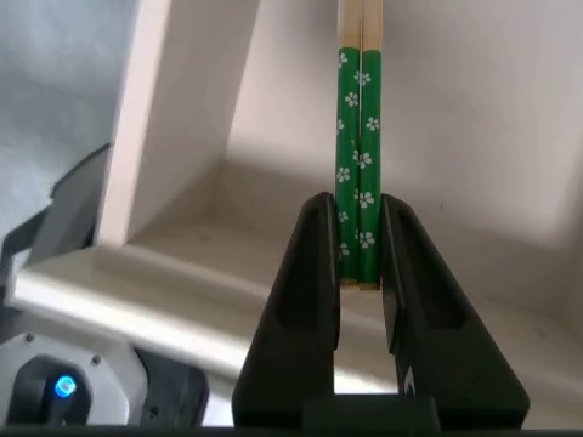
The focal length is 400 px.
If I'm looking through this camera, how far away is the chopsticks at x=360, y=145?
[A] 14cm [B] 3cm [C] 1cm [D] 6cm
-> [A] 14cm
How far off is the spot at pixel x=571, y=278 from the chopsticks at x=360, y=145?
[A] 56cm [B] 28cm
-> [B] 28cm
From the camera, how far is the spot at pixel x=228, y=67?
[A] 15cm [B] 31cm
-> [B] 31cm
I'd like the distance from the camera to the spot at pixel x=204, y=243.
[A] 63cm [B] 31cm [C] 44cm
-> [B] 31cm
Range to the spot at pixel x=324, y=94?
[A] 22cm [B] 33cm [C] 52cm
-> [B] 33cm
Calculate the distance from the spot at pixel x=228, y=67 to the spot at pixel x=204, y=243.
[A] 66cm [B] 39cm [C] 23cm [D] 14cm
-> [D] 14cm
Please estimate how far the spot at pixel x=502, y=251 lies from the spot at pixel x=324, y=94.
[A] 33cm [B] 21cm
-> [B] 21cm
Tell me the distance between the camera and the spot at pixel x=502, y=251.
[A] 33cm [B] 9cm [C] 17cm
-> [A] 33cm
